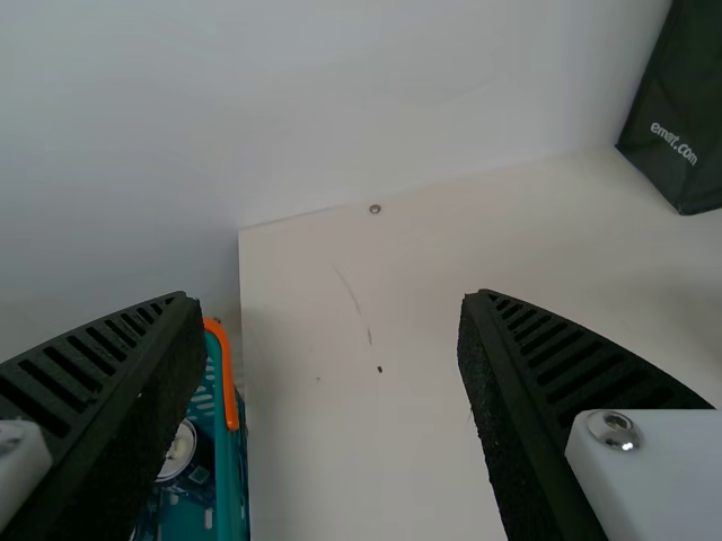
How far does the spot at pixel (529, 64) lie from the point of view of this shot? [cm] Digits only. 45.0
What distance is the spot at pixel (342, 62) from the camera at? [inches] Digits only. 16.3
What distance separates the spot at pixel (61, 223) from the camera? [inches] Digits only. 19.3
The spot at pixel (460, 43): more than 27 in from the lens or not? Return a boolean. False
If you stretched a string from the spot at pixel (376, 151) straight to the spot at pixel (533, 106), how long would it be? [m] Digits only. 0.182
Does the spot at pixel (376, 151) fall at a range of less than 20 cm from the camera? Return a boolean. False
